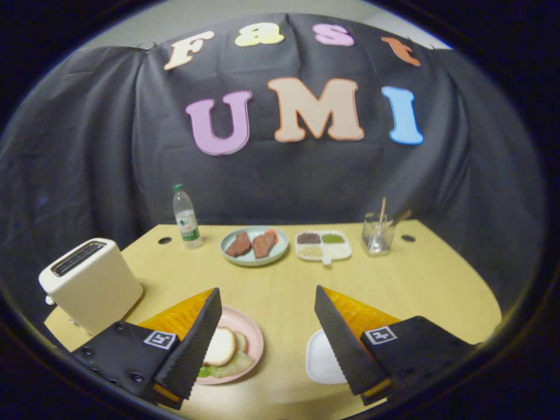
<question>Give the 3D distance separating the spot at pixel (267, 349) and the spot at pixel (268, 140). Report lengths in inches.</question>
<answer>~28.1 inches</answer>
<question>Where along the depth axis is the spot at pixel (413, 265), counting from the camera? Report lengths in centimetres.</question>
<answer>~43.1 centimetres</answer>
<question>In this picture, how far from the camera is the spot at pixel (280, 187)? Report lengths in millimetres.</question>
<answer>~753 millimetres</answer>
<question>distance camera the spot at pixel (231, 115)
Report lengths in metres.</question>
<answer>~0.637 metres</answer>
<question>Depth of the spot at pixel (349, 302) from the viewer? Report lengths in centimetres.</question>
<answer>~11.1 centimetres</answer>
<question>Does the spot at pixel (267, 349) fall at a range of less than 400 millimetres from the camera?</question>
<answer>yep</answer>
